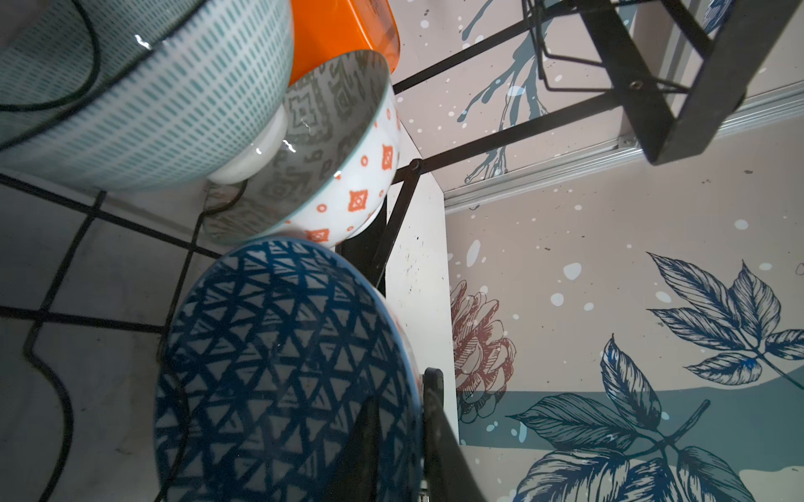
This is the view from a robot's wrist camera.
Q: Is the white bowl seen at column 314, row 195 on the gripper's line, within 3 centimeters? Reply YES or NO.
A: NO
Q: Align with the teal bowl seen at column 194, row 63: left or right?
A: Left
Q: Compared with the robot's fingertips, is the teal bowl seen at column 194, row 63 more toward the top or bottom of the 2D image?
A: Top
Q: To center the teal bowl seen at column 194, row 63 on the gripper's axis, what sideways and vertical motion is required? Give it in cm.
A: Left 4.9 centimeters / up 9.4 centimeters
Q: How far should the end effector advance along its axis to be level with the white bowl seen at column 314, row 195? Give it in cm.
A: 5.1 centimeters
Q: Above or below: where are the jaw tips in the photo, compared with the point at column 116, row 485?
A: Above
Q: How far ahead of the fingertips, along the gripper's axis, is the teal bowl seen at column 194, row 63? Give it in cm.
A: 2.0 centimeters
